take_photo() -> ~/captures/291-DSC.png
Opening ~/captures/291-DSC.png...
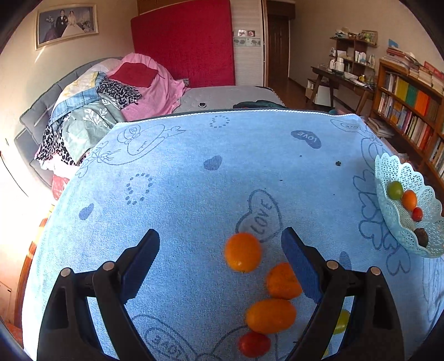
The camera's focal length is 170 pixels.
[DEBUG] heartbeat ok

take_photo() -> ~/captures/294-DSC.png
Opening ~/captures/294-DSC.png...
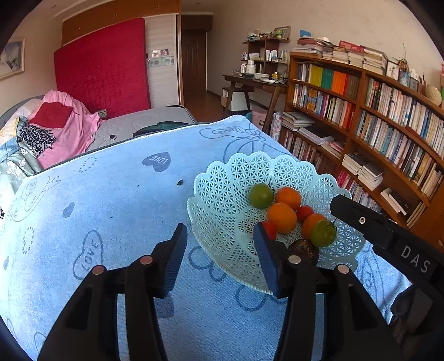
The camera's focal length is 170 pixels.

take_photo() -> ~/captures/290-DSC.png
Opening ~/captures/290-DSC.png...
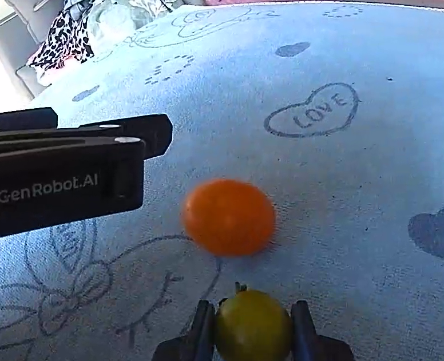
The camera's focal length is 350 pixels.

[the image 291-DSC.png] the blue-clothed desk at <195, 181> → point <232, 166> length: 6 cm
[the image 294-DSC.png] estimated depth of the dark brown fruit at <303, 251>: 15 cm
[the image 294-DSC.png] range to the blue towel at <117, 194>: 26 cm
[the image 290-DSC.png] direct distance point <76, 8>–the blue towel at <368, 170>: 131 cm
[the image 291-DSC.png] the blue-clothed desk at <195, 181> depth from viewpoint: 26 cm
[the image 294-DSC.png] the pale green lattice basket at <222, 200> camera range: 23 cm
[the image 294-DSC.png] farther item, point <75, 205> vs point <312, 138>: point <312, 138>
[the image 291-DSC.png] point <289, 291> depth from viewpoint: 12 cm
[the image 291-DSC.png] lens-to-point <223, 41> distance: 206 cm
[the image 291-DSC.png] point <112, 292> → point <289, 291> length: 14 cm
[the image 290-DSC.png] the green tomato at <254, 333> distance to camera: 10 cm
